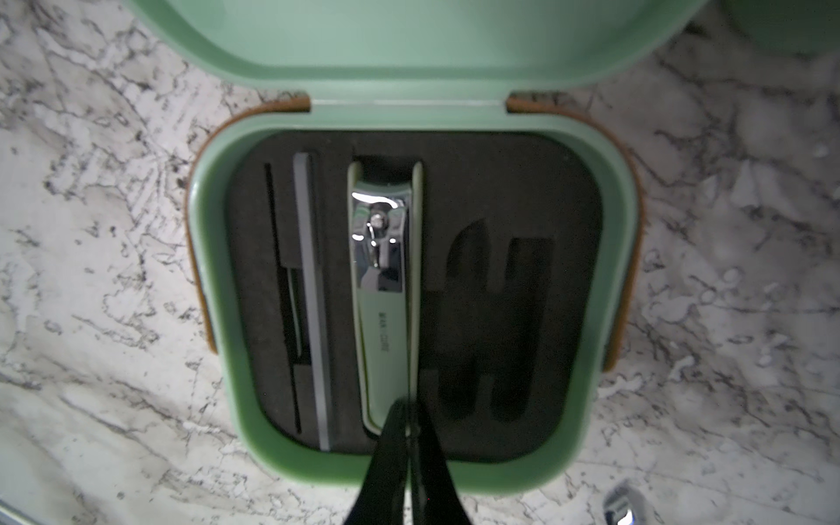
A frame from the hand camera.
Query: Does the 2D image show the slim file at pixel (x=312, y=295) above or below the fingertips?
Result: above
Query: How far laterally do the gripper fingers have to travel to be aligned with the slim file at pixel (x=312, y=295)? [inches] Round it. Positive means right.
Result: -1
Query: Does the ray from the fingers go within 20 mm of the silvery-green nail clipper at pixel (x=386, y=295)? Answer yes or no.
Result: no
